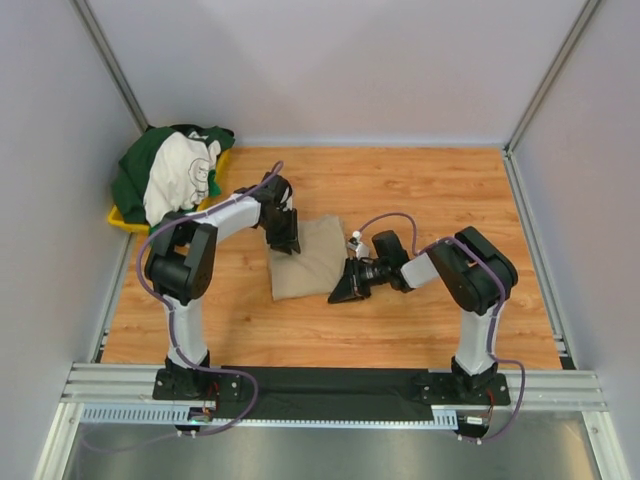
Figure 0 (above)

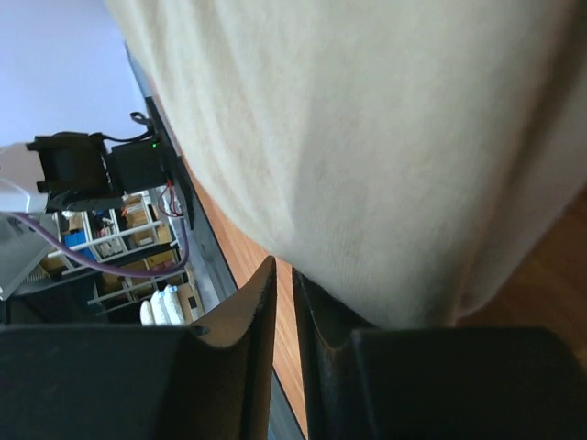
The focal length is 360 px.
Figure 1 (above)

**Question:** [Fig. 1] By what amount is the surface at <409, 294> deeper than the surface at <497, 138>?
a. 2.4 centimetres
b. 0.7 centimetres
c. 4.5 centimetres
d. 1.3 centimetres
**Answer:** a

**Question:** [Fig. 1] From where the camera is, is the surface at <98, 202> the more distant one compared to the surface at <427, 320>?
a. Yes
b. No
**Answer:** a

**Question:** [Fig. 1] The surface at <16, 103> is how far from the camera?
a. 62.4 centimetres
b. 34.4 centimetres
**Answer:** a

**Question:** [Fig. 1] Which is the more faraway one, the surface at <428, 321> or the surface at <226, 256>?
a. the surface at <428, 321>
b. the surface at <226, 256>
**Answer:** b

